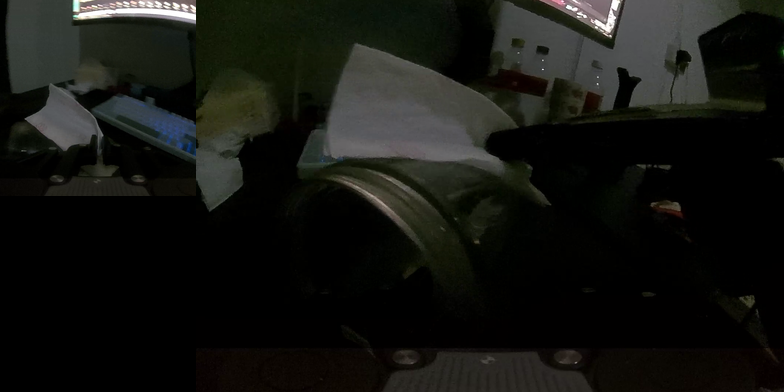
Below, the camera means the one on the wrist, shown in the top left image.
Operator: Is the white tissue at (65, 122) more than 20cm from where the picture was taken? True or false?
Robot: False
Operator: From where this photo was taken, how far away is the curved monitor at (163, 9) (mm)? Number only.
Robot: 220
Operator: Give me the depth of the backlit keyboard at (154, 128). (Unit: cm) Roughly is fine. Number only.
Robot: 30
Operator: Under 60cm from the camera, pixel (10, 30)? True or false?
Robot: False
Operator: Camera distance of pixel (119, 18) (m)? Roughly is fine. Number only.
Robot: 0.29
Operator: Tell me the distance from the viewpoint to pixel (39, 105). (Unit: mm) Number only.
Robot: 420
